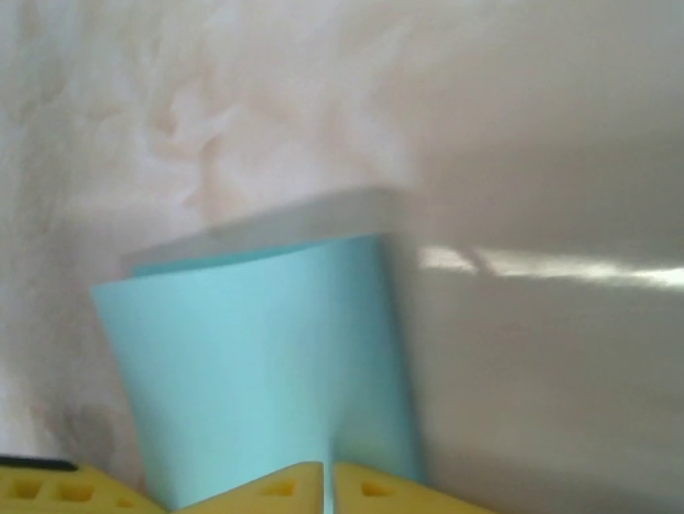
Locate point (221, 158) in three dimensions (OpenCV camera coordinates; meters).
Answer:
(-0.027, -0.022, 0.117)

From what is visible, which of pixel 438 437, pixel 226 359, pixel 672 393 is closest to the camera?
pixel 672 393

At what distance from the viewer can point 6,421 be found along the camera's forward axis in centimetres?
22.5

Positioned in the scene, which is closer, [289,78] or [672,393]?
[672,393]

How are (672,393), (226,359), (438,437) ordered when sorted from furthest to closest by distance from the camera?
1. (226,359)
2. (438,437)
3. (672,393)

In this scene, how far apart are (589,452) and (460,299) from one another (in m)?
0.027

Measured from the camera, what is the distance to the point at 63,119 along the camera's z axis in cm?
16.8

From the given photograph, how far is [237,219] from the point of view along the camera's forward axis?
114 mm

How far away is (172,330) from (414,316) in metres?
0.066

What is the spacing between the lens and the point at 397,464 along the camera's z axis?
0.085 m

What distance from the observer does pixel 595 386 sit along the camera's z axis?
0.225ft

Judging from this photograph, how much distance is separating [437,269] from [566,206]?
0.021 meters

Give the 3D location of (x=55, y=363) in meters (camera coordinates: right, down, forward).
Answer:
(-0.103, 0.038, 0.184)

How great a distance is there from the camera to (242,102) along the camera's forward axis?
111mm

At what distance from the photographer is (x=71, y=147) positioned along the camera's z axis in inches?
6.53

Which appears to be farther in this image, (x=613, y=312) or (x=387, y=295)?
(x=387, y=295)

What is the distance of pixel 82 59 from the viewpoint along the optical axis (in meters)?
0.157

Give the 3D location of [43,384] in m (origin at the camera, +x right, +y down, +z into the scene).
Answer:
(-0.113, 0.048, 0.193)

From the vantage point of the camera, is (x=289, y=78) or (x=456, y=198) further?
(x=289, y=78)

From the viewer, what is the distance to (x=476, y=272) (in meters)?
0.079

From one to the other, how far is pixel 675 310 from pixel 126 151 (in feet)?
0.431

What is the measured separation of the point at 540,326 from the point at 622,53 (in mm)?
36
